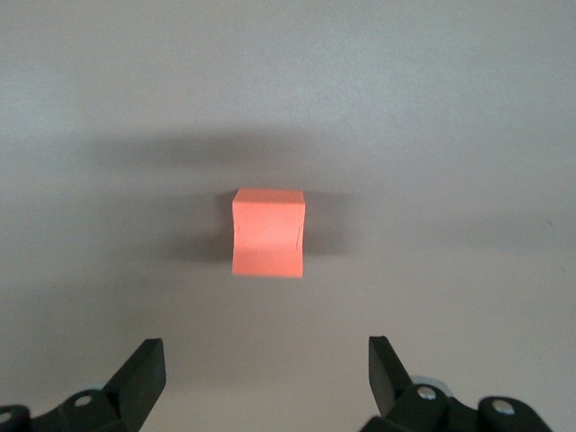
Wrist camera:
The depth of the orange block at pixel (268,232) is 29.1 cm.
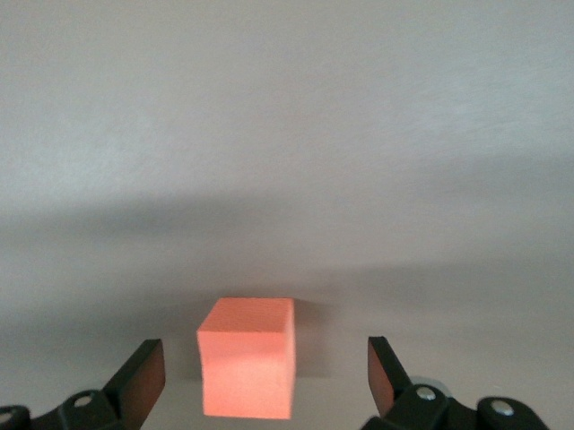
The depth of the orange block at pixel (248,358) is 22.1 cm.
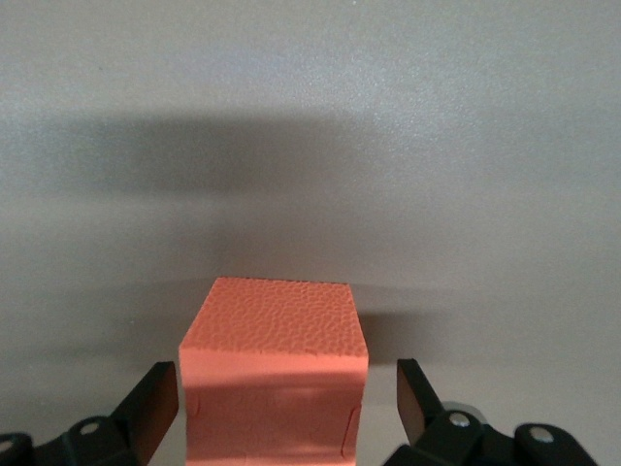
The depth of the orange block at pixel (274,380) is 12.1 cm.
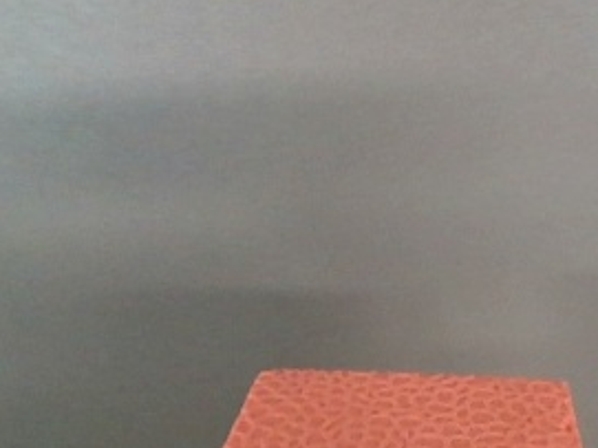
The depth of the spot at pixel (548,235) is 26.2 cm.
